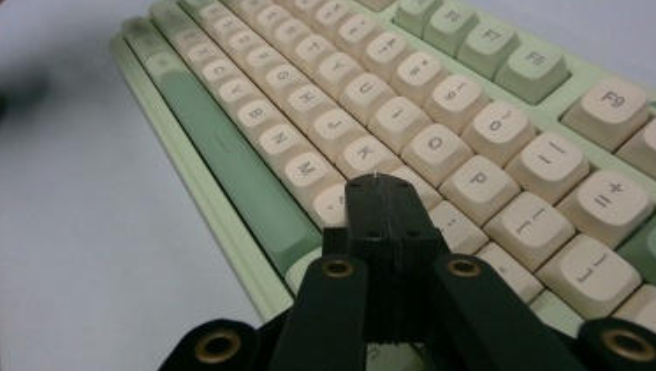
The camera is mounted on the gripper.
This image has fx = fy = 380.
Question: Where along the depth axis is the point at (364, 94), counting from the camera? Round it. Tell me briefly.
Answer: Roughly 14cm.

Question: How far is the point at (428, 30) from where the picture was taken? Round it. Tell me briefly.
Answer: 15cm, roughly.

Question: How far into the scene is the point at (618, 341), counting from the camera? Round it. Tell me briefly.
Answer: I'd estimate 5cm.

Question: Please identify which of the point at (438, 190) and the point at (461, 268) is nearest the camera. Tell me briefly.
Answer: Looks like the point at (461, 268).

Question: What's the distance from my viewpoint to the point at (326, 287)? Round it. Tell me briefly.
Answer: Estimated at 6cm.

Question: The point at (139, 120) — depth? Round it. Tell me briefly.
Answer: Looks like 21cm.

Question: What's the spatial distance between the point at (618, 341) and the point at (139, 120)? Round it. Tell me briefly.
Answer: Looks like 22cm.

